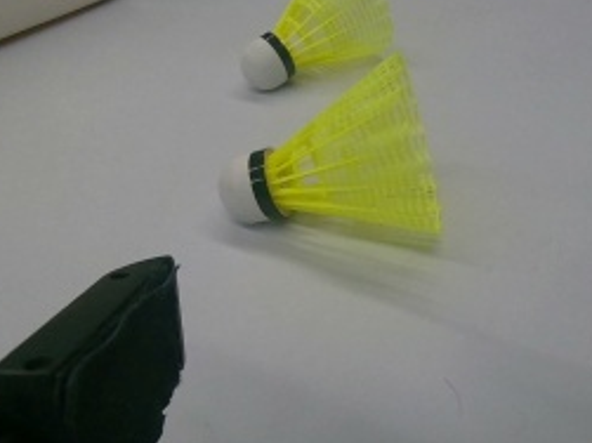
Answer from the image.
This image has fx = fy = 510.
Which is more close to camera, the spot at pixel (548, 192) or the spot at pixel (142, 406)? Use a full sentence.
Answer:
Of the spot at pixel (548, 192) and the spot at pixel (142, 406), the lower depth value goes to the spot at pixel (142, 406).
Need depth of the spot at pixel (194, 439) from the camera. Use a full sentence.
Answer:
Relative to the camera, the spot at pixel (194, 439) sits at a depth of 139 mm.
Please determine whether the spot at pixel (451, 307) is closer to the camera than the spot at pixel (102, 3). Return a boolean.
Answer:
True
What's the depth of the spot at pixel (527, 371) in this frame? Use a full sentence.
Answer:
Measured from the camera, the spot at pixel (527, 371) is 141 mm away.
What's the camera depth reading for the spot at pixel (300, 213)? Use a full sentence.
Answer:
The camera depth at the spot at pixel (300, 213) is 208 mm.
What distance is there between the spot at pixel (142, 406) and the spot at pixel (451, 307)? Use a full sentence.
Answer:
The 3D distance between the spot at pixel (142, 406) and the spot at pixel (451, 307) comes to 112 mm.
